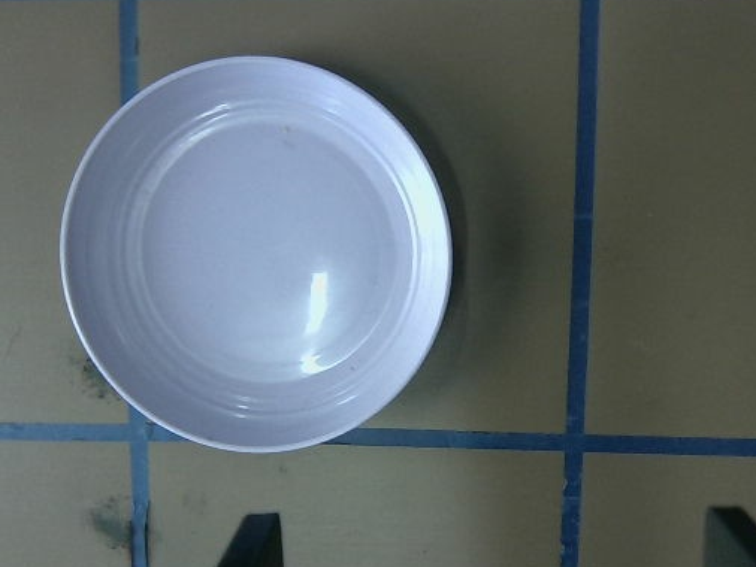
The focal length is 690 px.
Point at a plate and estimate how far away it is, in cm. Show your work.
Position in the image: (256, 235)
Edge pixels: (255, 57), (255, 451)
Size in pixels = 451 - 57 = 394 px
Physical size: about 20.0 cm
Distance from the camera = focal length * physical size / size in pixels = 690 * 20.0 / 394 = 35.0 cm
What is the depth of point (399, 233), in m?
0.364
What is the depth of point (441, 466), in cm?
37.8
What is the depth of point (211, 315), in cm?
37.5
